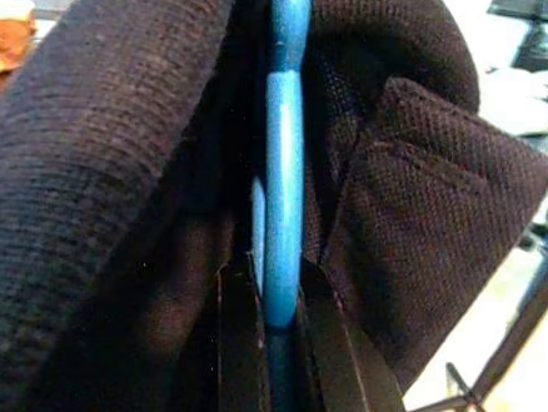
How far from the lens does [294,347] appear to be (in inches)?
3.11

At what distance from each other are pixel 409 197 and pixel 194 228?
0.151ft

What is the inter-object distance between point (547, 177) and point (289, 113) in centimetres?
5.9

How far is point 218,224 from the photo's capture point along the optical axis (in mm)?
113

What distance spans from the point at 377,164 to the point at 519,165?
0.086 feet

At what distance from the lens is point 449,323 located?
10.2 cm

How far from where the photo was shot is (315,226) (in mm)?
111

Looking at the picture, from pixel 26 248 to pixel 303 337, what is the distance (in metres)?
0.042

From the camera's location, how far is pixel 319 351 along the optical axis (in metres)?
0.073

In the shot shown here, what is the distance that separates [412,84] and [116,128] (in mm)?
59

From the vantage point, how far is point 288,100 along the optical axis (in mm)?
77

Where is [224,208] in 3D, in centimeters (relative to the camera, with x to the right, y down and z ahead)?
(-1.1, 0.1, 11.3)

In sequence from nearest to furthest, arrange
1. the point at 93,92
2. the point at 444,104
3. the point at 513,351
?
the point at 93,92 < the point at 444,104 < the point at 513,351

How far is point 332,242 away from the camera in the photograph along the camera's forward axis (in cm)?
11.0

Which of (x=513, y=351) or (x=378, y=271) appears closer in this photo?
(x=378, y=271)

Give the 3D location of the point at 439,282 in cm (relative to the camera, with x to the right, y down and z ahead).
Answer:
(3.1, 1.5, 10.0)

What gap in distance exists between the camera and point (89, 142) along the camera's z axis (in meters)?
0.061

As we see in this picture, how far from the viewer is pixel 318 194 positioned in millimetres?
111

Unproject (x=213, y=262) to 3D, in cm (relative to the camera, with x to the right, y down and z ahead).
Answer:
(-1.4, 1.2, 11.1)

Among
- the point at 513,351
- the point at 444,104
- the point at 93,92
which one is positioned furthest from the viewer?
the point at 513,351

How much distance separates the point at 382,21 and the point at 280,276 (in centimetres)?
4.9

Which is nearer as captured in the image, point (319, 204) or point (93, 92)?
point (93, 92)

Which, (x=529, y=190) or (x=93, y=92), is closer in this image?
(x=93, y=92)
